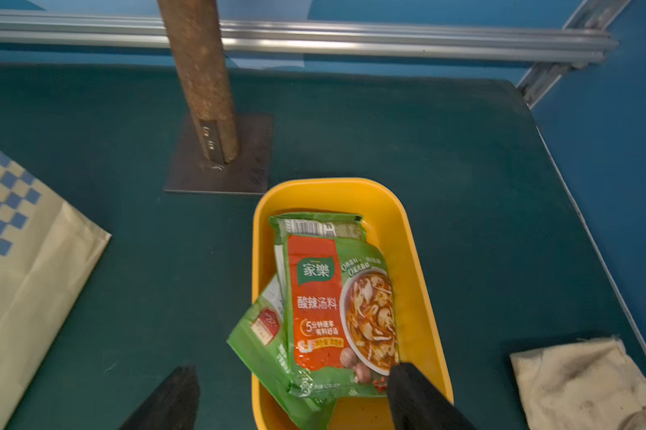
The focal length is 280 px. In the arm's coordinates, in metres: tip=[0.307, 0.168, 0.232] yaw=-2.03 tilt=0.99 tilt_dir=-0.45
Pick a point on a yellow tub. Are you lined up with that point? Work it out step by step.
Yellow tub: at (418, 271)
Where the gripper would land if it went straight down: (289, 392)
Error right in the image ≈ 0.127 m
Error up in the image ≈ 0.098 m
Image right, in the arm's axes = (cos(yaw), sin(yaw)) = (cos(-2.03), sin(-2.03)) = (-0.443, -0.896)
Image up, in the arm's axes = (-sin(yaw), cos(yaw)) = (0.896, -0.443)
Move = error right × image right + error up × image up = 0.127 × (-0.443, -0.896) + 0.098 × (0.896, -0.443) = (0.032, -0.157) m
Target = tip + move = (0.307, 0.168) + (0.032, -0.157) = (0.339, 0.011) m
Length of the move = √(0.032² + (-0.157)²) = 0.160 m
Lined up (within 0.02 m)? 0.160 ≥ 0.02, so no
